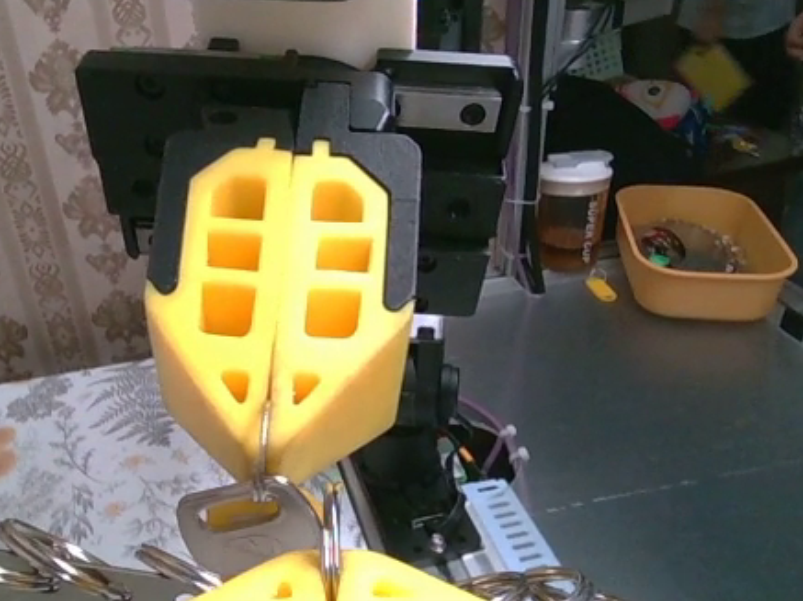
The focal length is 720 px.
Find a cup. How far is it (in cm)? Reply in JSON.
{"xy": [574, 179], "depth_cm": 82.8}
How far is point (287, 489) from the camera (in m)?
0.121
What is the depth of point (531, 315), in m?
0.822
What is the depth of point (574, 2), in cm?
74.6
